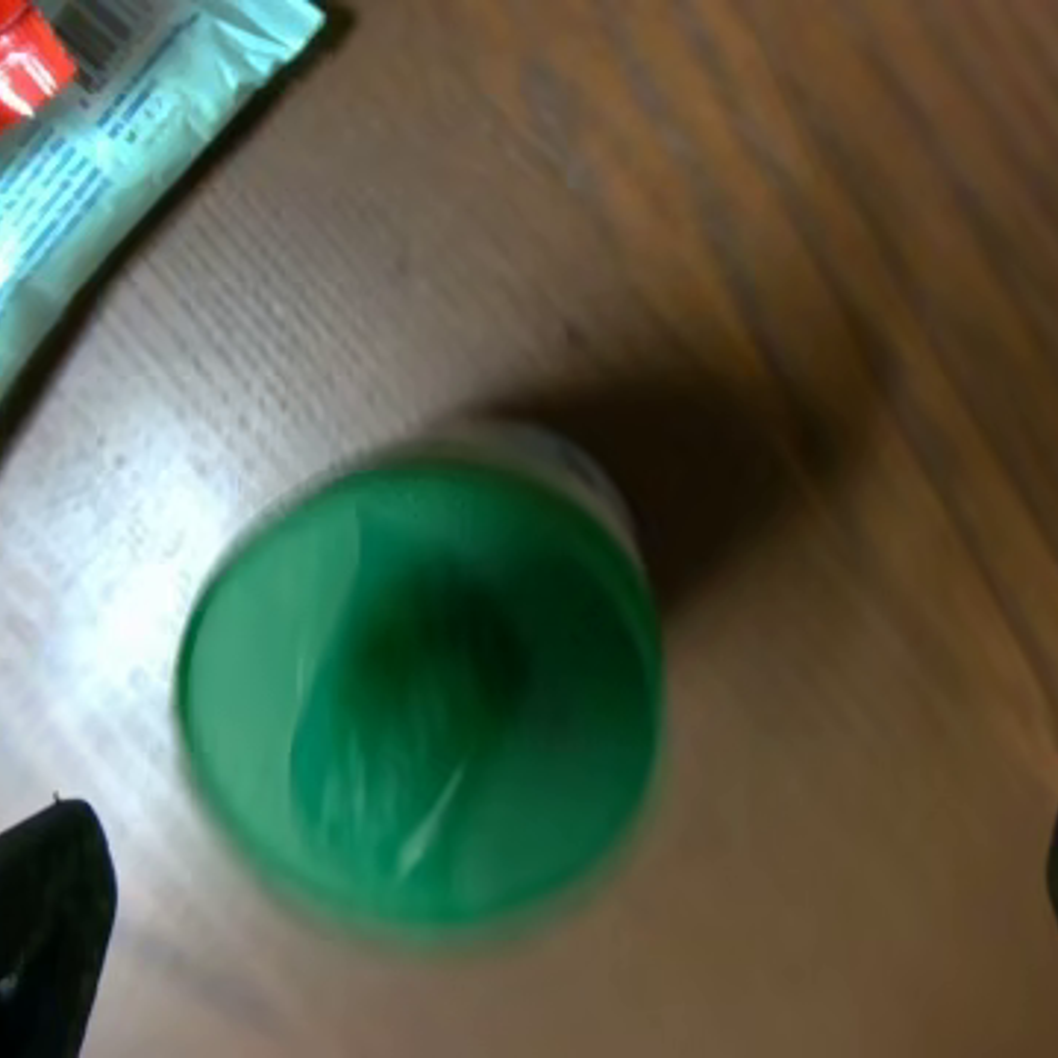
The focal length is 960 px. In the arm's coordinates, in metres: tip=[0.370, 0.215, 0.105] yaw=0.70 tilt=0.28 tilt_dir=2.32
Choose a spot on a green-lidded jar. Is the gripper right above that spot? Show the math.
Green-lidded jar: at (421, 677)
Spot straight below the gripper: (561, 774)
Gap right in the picture ~ -0.017 m
Gap up in the picture ~ 0.013 m
Picture right, in the arm's axes = (cos(yaw), sin(yaw)) = (cos(0.70), sin(0.70)) = (0.765, 0.644)
Picture up, in the arm's axes = (-sin(yaw), cos(yaw)) = (-0.644, 0.765)
Move = gap right * picture right + gap up * picture up = -0.017 * (0.765, 0.644) + 0.013 * (-0.644, 0.765) = (-0.021, -0.001) m
Goal = tip + move = (0.370, 0.215) + (-0.021, -0.001) = (0.349, 0.214) m
Length of the move = sqrt((-0.021)**2 + (-0.001)**2) = 0.021 m
Lined up (within 0.02 m)? 0.021 >= 0.02, so no
